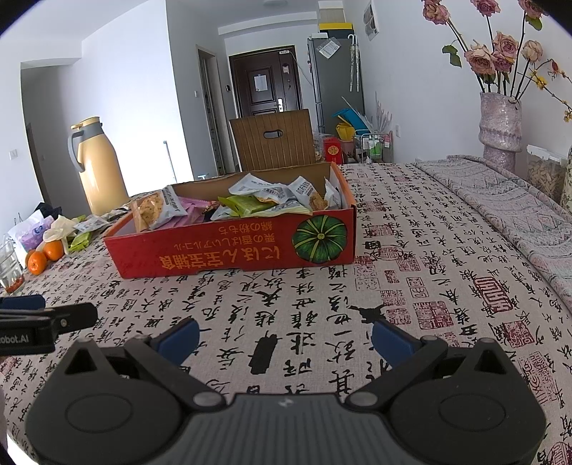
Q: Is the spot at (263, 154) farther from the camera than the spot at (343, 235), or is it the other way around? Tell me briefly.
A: The spot at (263, 154) is further away.
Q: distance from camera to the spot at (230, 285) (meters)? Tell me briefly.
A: Roughly 0.298m from the viewpoint.
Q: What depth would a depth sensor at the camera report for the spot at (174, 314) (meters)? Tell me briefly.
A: Approximately 0.265m.
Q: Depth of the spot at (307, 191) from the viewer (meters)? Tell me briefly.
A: Estimated at 0.355m.
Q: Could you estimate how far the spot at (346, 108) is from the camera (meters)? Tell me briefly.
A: The camera is 2.662m from the spot at (346, 108).
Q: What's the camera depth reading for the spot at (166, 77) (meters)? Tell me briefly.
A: About 2.150m.
